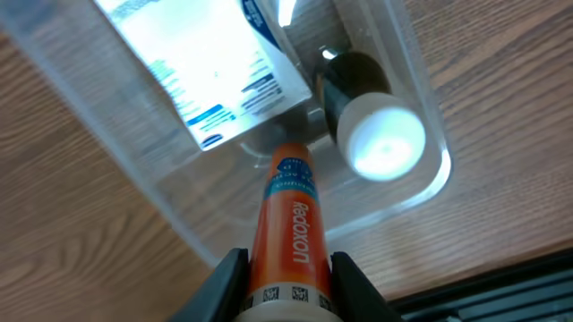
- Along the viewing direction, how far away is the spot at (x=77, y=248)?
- Estimated at 29.7cm.
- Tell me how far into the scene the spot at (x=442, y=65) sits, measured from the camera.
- It's roughly 19.7cm from the lens.
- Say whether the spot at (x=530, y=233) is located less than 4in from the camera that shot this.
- no
